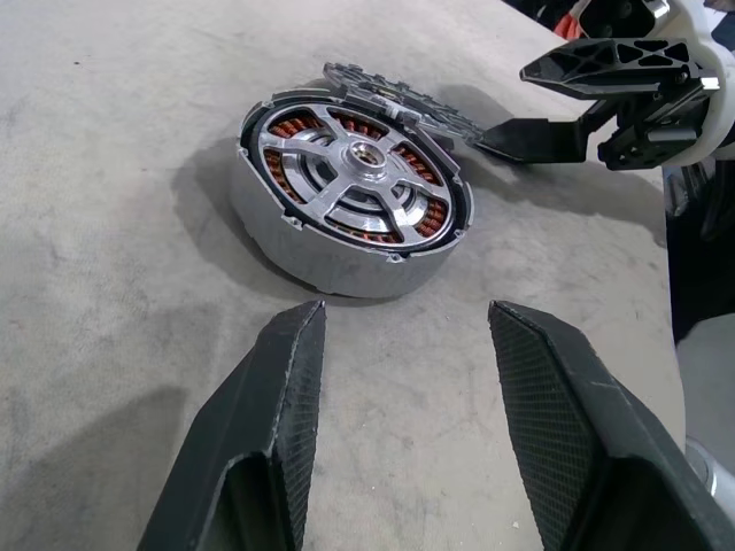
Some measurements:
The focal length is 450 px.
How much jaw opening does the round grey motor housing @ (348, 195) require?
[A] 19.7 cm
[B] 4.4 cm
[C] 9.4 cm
C

